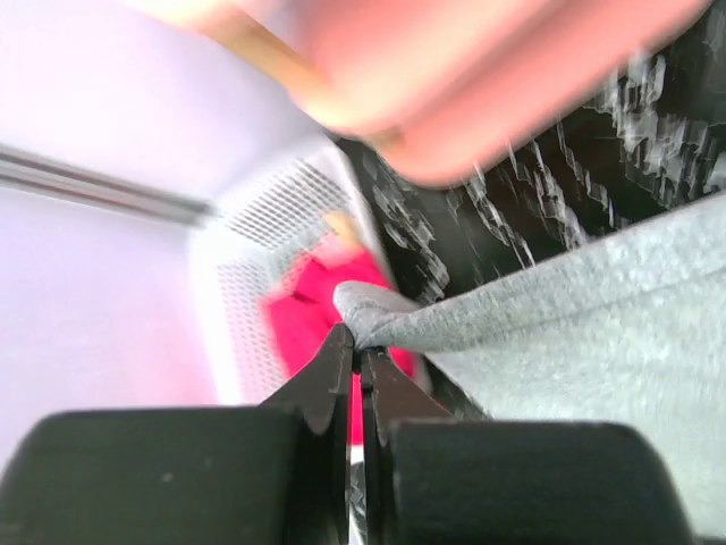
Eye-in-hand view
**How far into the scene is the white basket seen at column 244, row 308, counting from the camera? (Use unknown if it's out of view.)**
Maybe 61.0 centimeters.

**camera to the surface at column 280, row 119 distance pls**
It's about 57.6 centimeters away.

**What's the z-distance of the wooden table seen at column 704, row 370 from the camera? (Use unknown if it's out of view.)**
unknown

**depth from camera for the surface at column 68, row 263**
Around 46.9 centimeters.

